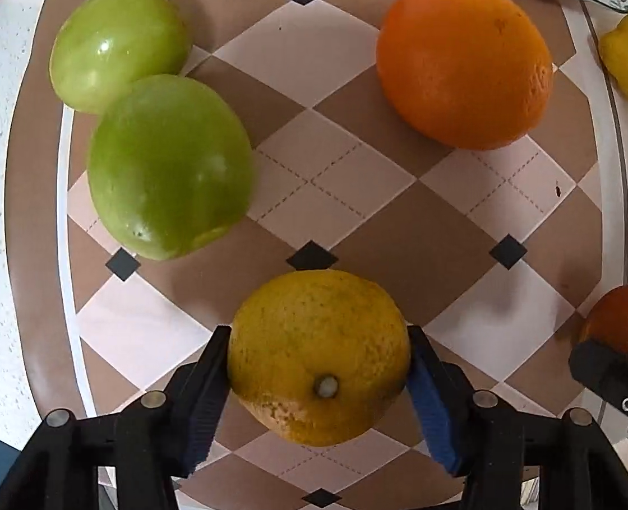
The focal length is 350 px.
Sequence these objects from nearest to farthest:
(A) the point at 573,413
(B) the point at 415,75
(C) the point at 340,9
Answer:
1. (A) the point at 573,413
2. (B) the point at 415,75
3. (C) the point at 340,9

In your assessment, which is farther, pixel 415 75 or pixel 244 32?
pixel 244 32

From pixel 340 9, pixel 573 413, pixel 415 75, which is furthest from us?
pixel 340 9

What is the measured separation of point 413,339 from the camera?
104 millimetres

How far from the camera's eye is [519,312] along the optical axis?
128 mm

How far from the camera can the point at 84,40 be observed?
0.082 m

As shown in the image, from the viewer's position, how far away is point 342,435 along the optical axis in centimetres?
8.6

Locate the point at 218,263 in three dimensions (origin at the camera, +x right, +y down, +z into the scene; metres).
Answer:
(-0.037, 0.004, 0.131)

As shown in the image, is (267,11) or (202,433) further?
(267,11)

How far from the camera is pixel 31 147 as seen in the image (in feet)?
0.428

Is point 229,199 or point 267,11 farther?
point 267,11

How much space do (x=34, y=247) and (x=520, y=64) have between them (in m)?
0.220

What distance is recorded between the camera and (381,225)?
12.8 centimetres

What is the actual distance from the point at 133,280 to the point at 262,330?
0.081 metres

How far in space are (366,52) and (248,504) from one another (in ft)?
0.720

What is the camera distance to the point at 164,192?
0.081 m

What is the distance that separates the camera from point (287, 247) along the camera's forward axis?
0.426 feet

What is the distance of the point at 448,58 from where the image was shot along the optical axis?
0.079 m

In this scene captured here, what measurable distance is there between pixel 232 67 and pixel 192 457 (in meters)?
0.138

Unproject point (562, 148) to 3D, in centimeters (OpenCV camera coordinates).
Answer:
(11.4, -4.8, 12.2)

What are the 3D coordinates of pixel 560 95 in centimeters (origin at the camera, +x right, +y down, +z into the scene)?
(11.8, -7.5, 11.9)

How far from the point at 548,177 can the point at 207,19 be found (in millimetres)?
168

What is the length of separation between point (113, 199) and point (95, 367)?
0.345 feet
